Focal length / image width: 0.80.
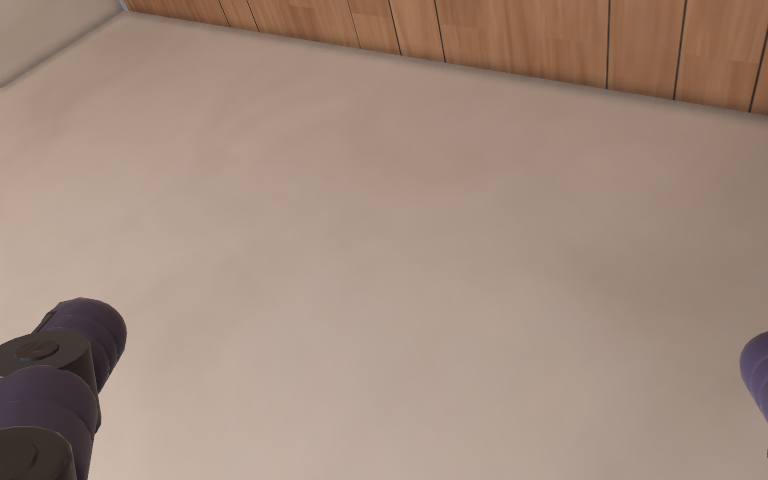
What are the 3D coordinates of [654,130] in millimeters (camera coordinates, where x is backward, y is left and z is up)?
(-1134, -498, 201)

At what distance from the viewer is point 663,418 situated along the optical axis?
765mm

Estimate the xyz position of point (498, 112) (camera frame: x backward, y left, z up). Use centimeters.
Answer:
(-127.9, -23.8, 26.5)

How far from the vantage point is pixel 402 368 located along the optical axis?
0.900m

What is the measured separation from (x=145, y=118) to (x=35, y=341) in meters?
1.625

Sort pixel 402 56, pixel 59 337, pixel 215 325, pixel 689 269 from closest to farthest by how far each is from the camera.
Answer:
pixel 59 337 → pixel 689 269 → pixel 215 325 → pixel 402 56

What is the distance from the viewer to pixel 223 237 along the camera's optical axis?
119.8 cm

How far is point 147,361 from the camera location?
1.021 metres

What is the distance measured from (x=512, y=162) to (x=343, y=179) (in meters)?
0.334

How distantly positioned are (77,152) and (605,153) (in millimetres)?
1259

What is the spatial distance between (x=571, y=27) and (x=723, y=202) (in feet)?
1.489

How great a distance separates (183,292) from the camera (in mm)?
1116

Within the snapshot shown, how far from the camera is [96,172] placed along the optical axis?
4.830ft

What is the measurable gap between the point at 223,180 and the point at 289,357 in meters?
0.524

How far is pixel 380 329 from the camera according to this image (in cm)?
95.9

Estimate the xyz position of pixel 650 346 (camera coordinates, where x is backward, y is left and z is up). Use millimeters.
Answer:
(-836, -362, -144)

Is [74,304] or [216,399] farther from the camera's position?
[216,399]

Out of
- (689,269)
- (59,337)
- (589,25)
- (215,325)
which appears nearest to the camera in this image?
(59,337)

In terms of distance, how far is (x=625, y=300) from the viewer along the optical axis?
895 millimetres

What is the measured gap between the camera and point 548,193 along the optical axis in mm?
1082

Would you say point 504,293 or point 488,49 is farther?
point 488,49

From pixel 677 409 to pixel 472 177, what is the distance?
0.546 meters

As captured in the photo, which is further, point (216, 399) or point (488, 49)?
point (488, 49)
